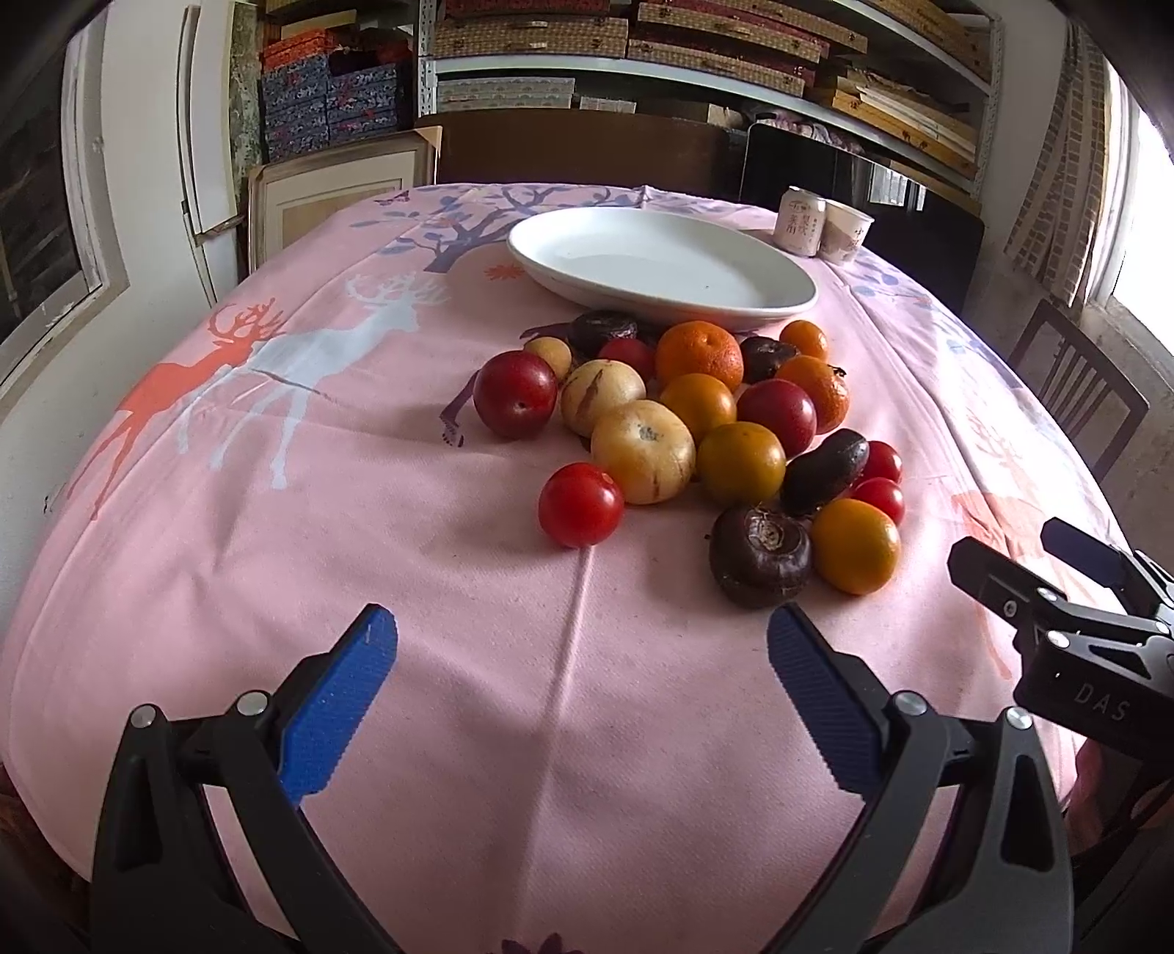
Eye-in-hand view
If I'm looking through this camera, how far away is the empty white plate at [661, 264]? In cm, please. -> The camera is 37.1 centimeters from the empty white plate at [661, 264].
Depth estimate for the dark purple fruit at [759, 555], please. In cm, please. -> The depth is 14.9 centimeters.
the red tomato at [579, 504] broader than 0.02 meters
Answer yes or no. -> Yes
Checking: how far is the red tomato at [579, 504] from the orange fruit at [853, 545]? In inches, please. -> Best guess: 4.1 inches.
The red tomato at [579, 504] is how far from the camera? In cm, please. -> It's about 15.4 centimeters away.
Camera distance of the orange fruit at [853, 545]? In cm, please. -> Roughly 14.6 centimeters from the viewpoint.
